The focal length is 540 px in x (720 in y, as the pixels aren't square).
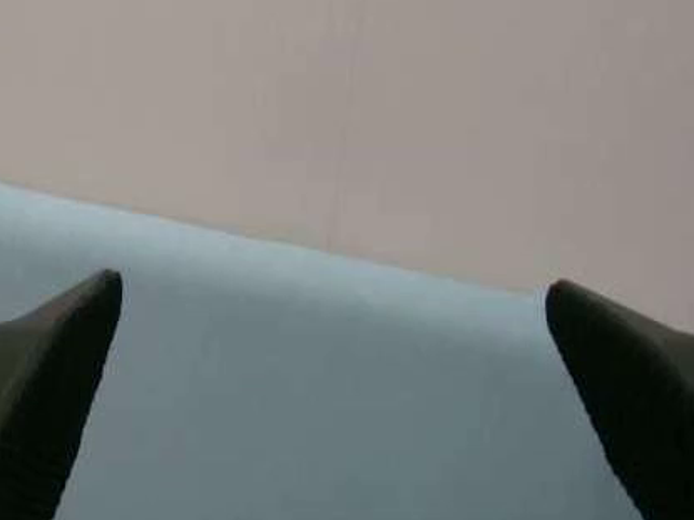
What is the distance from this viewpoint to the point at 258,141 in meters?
0.730

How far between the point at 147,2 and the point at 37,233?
0.270 meters

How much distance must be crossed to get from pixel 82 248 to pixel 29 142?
19.4 cm

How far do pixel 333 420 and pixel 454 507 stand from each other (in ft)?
0.558

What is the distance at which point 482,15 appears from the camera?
2.416 ft

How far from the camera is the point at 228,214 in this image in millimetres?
734

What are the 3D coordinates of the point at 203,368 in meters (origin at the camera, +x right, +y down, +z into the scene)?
(-0.173, 0.098, 0.633)

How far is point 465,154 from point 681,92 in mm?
285

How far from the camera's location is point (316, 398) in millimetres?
651

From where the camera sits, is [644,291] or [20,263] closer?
[20,263]

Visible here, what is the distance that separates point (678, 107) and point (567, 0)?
18.5cm

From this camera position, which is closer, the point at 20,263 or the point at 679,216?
the point at 20,263

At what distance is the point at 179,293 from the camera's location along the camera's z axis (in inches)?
24.45

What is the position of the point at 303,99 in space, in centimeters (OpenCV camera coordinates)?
(-6.0, -16.0, 73.0)

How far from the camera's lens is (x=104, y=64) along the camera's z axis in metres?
0.697

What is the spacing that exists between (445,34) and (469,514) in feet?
1.508

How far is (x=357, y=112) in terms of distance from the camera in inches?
29.10

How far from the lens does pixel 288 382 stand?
645mm

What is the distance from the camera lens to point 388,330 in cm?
65.3

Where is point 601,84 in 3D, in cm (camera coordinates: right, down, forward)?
(33.2, -17.2, 76.2)
